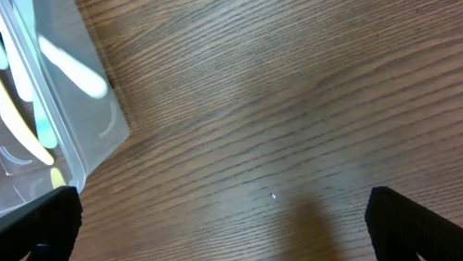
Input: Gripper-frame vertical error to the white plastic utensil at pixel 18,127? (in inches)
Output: 3.4 in down
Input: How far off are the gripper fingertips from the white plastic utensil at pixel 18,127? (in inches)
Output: 11.4 in
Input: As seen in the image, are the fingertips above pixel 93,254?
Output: yes
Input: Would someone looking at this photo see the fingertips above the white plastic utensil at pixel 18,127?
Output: no
